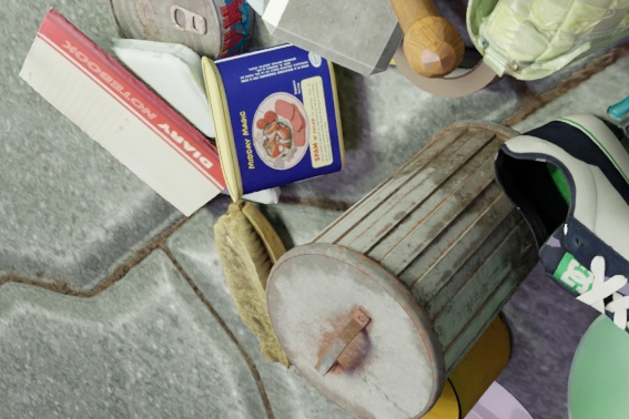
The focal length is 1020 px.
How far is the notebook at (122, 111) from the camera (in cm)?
89.8
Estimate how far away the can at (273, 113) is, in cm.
79.8
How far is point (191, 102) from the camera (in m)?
0.892
